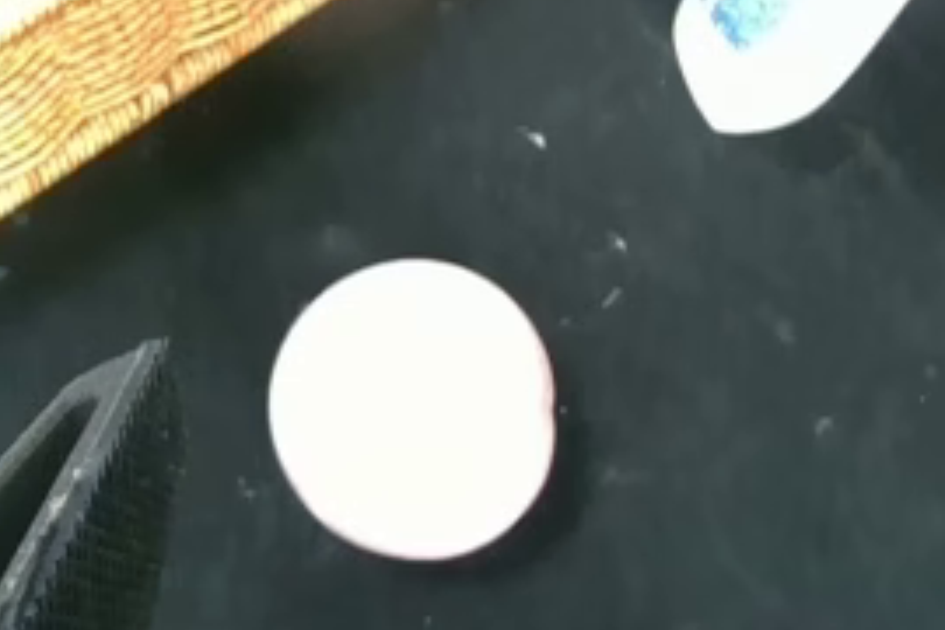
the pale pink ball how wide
Best guess: 0.064m.

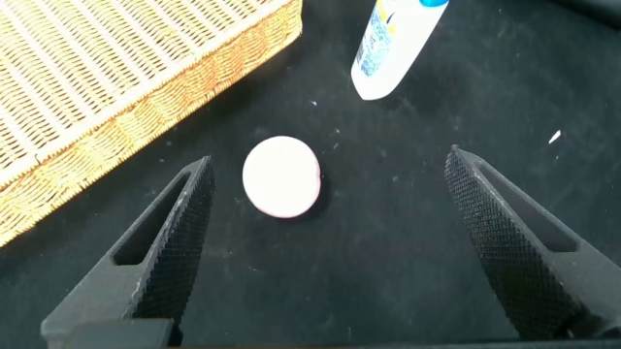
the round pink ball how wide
Best guess: 0.065m.

